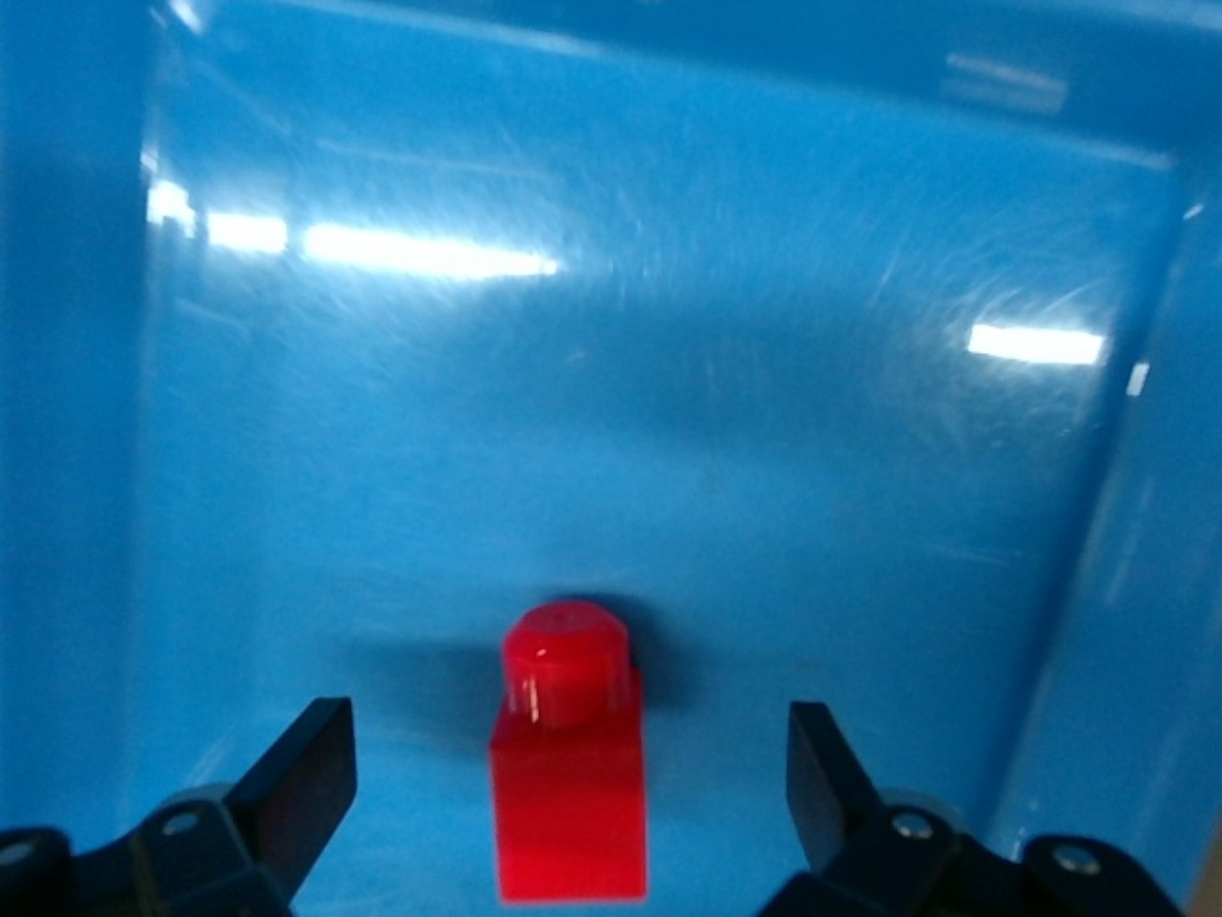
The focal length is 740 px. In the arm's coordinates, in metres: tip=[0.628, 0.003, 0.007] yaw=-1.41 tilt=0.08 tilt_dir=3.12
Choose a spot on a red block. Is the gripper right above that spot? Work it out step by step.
Red block: at (568, 774)
Going straight down, the gripper lands at: (570, 746)
Offset right in the picture ≈ 0.001 m
Offset up in the picture ≈ 0.005 m, after correcting for the viewing angle (in raw pixels, the point is below the landing spot)
Picture right, in the arm's axes = (cos(yaw), sin(yaw)) = (cos(-1.41), sin(-1.41)) = (0.160, -0.987)
Picture up, in the arm's axes = (-sin(yaw), cos(yaw)) = (0.987, 0.160)
Move = offset right · picture right + offset up · picture up = 0.001 · (0.160, -0.987) + 0.005 · (0.987, 0.160) = (0.005, 0.000) m
Goal = tip + move = (0.628, 0.003) + (0.005, 0.000) = (0.633, 0.003) m
Length of the move = √(0.005² + 0.000²) = 0.005 m
Lined up (within 0.02 m)? 0.005 < 0.02, so yes
